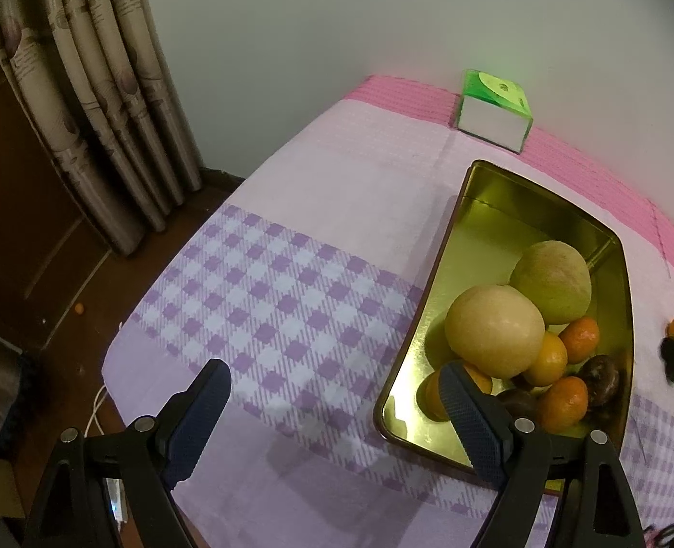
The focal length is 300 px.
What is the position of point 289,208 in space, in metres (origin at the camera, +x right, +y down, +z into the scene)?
(-0.041, -0.058, 0.255)

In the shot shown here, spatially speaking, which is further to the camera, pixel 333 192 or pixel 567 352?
pixel 333 192

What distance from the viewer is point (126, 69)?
0.499 m

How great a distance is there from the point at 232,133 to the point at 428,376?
0.827 m

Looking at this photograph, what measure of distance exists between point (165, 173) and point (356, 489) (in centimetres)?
99.1

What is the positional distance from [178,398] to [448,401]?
0.306ft

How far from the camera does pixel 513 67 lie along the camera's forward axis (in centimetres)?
30.9

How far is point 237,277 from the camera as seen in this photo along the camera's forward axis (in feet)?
0.718

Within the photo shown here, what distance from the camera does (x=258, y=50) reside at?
0.486 meters

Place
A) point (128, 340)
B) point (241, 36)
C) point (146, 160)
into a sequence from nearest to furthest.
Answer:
point (128, 340)
point (241, 36)
point (146, 160)

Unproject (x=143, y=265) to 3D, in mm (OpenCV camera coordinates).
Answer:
(-644, -32, 832)

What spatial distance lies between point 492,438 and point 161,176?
1.034 meters

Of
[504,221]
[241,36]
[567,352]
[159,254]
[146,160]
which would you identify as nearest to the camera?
[567,352]

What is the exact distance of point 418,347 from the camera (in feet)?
0.616

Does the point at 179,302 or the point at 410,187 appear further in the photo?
the point at 410,187

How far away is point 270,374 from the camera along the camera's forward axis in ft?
0.592

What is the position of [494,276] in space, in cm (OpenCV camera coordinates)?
(12.8, 0.2, 21.6)

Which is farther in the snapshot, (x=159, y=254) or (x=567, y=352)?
(x=159, y=254)

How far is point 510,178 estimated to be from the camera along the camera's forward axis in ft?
0.721

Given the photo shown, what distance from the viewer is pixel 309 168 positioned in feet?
0.932

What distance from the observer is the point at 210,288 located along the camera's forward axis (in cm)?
21.4

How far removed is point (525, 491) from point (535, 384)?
0.478 feet

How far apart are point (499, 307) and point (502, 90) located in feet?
1.098
